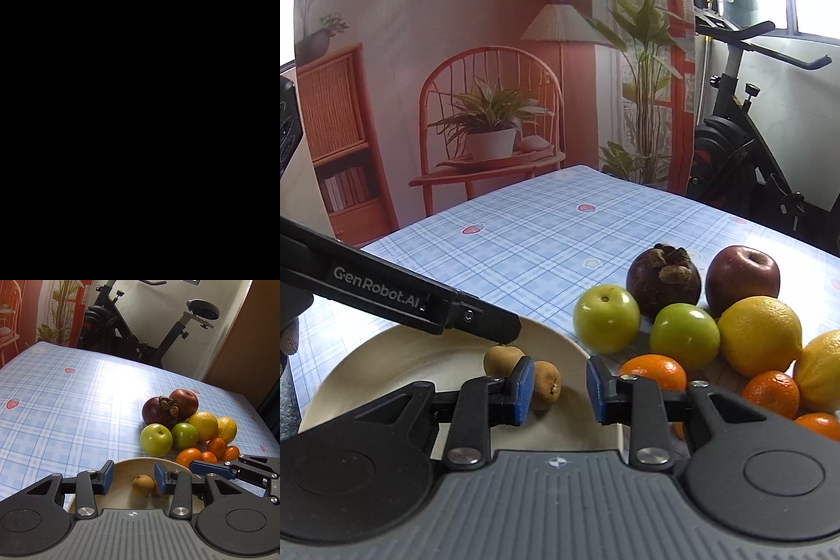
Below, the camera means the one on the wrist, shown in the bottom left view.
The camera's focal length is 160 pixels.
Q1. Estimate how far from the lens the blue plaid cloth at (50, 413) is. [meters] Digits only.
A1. 0.231

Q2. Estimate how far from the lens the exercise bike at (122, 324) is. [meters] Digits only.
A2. 0.950

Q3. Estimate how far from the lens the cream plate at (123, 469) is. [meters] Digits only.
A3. 0.181

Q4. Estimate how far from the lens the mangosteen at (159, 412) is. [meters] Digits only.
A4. 0.246

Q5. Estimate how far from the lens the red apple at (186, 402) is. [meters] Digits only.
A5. 0.285

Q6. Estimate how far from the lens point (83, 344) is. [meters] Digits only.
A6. 1.093

